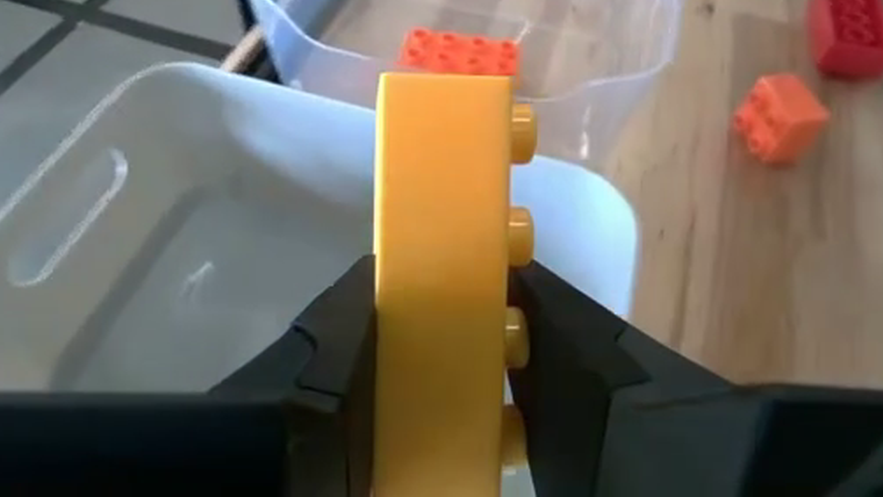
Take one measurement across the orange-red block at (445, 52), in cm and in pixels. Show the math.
True span ≈ 6.3 cm
Edge pixels: (400, 47), (517, 60)
Apparent span = √((517 - 400)² + (60 - 47)²) = 118 px
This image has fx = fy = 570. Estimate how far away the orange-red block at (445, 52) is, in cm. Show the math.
Distance = focal length · true span / apparent span = 570 · 6.3 / 118 = 30.4 cm
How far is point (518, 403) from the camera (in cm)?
8.9
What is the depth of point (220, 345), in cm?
23.5
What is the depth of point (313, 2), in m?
0.34
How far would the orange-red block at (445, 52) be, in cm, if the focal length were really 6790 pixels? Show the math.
Distance = focal length · true span / apparent span = 6790 · 6.3 / 118 = 362.5 cm
